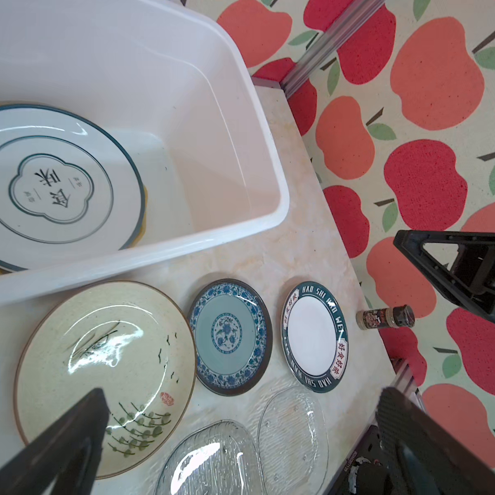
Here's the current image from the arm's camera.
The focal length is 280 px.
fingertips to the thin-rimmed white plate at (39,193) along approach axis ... 22cm.
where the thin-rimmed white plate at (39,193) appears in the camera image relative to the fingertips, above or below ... Above.
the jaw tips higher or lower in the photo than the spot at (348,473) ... Higher.
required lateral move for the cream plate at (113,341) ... Left.
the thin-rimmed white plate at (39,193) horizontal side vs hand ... Left.
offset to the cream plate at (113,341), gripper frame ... Left 15cm / down 15cm / forward 17cm.
